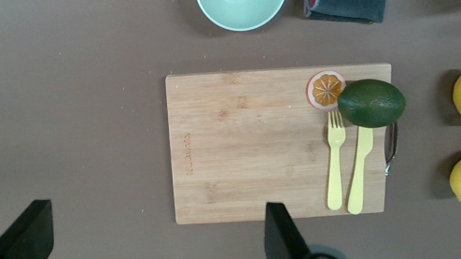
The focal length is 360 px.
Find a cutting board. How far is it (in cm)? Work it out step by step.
Pixel: (249, 147)
Edges: (277, 69), (285, 205)
Size in the image = √((285 − 277)² + (205 − 69)²) = 136 px
True size ≈ 21.4 cm
Distance = focal length × true size / size in the image = 360 × 21.4 / 136 = 56.6 cm
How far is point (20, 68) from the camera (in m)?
0.538
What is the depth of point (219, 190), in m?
0.558
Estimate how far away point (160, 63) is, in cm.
53.6
